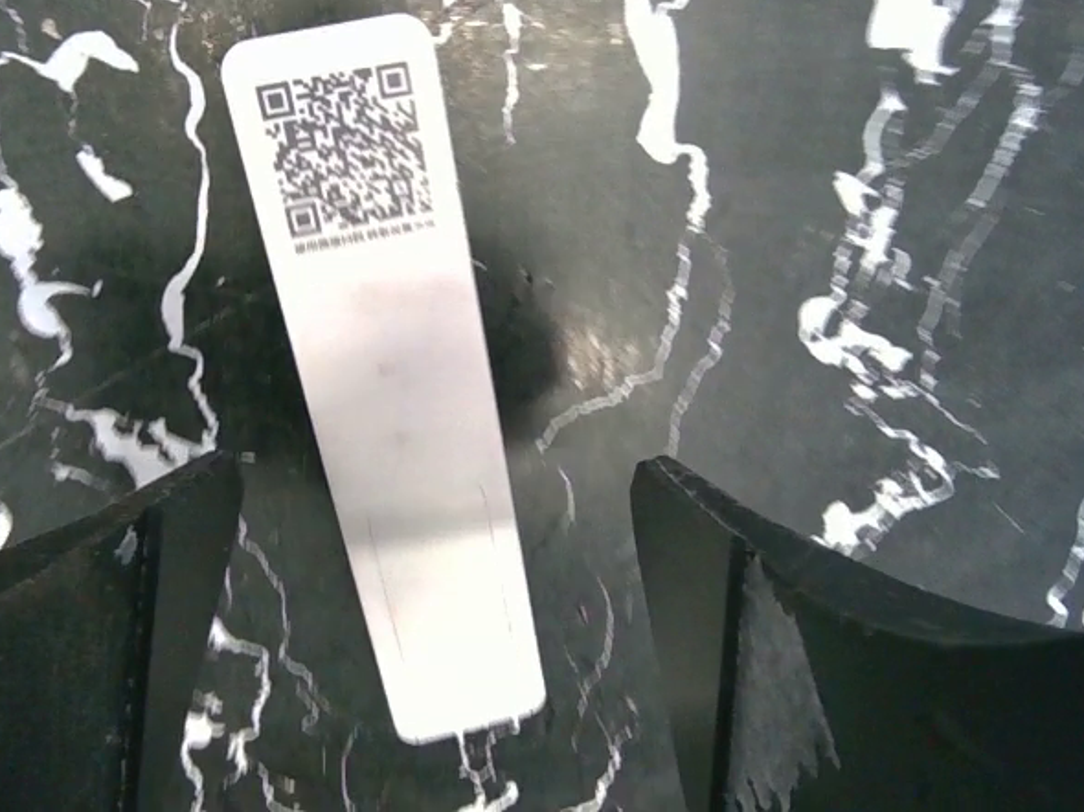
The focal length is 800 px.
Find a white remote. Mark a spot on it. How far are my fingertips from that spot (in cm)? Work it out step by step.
Where the fingertips would meet: at (431, 473), depth ≈ 14.9 cm
White remote: at (333, 90), depth ≈ 13.1 cm
Ahead = object depth - fingertip depth = 13.1 - 14.9 = -1.8 cm
Right of the fingertips ≈ -1.5 cm
Down from the fingertips ≈ -6.5 cm
Straight-line distance = sqrt(ahead^2 + right^2 + down^2) = sqrt((-1.8)^2 + (-1.5)^2 + (-6.5)^2) = 6.9 cm
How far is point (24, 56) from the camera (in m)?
0.14
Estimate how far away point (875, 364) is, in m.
0.19
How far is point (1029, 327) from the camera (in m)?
0.20
